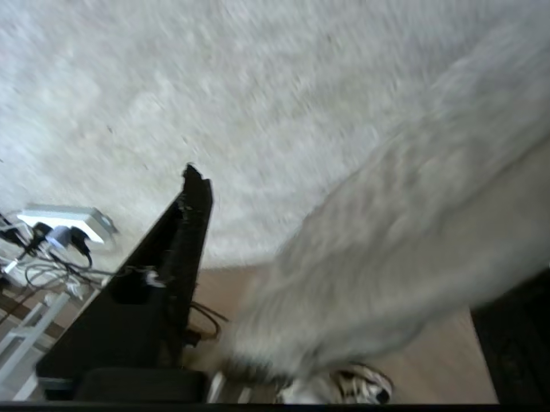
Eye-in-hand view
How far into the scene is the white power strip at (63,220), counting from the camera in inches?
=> 24.8
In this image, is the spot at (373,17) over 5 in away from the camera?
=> yes
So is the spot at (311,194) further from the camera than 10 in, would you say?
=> yes
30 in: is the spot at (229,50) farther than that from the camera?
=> no
